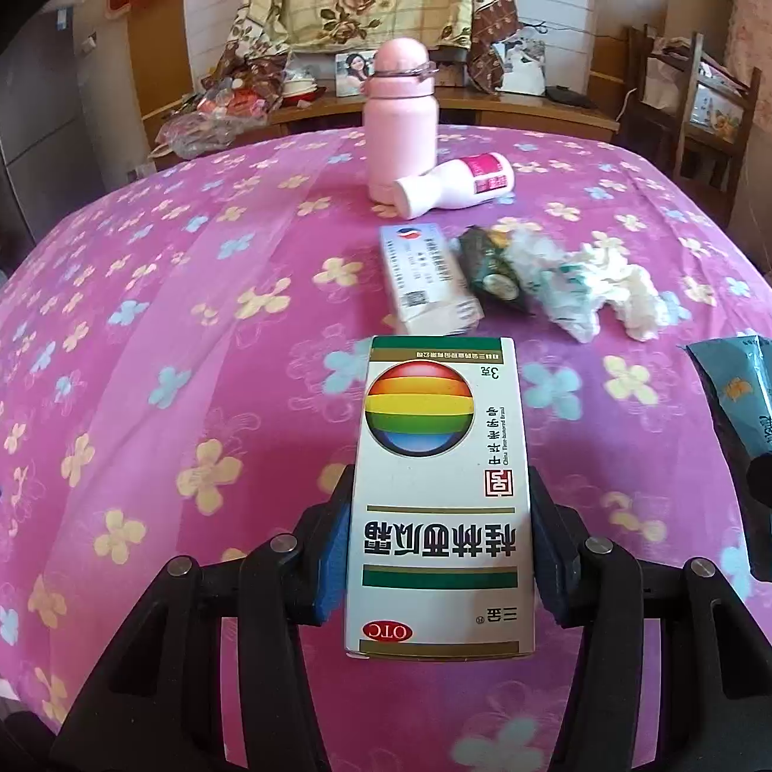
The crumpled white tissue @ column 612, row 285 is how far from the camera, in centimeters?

It's 22.0 cm away.

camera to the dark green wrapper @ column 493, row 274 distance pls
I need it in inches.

8.1 in.

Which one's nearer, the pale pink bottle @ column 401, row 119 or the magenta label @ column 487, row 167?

The pale pink bottle sits closer.

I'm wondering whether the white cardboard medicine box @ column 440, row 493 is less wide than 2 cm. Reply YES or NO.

NO

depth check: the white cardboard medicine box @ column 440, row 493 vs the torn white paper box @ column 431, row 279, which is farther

The torn white paper box is more distant.

